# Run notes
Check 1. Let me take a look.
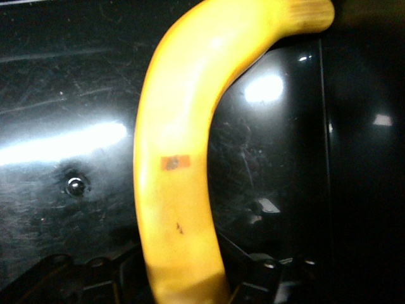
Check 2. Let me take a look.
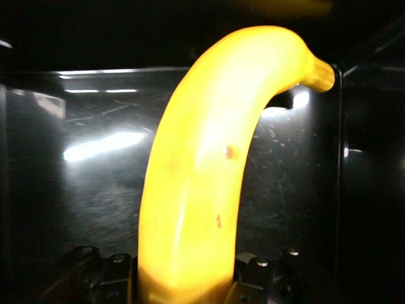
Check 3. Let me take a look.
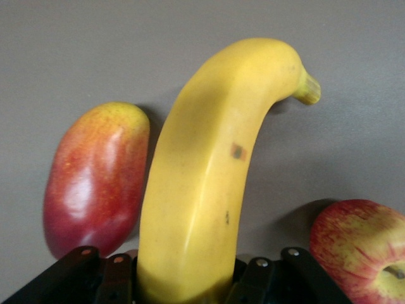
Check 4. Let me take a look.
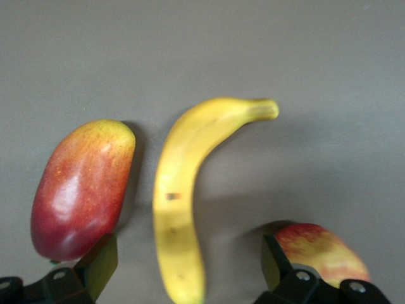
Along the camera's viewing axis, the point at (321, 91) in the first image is 140mm out.
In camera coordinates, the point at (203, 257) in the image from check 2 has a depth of 101mm.
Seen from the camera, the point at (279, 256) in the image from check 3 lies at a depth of 205mm.
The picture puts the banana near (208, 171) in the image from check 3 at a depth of 98mm.
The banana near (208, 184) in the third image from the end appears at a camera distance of 103mm.
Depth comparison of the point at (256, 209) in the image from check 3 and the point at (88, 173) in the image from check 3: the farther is the point at (256, 209) in the image from check 3.
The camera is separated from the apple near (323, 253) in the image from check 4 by 172mm.
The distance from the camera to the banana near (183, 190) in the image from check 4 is 194mm.
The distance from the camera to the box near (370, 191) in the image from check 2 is 181mm.
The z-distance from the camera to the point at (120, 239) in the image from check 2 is 220mm.
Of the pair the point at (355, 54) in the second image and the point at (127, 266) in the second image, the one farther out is the point at (355, 54) in the second image.
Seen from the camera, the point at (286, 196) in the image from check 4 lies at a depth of 229mm.
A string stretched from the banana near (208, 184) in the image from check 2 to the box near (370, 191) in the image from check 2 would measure 145mm.
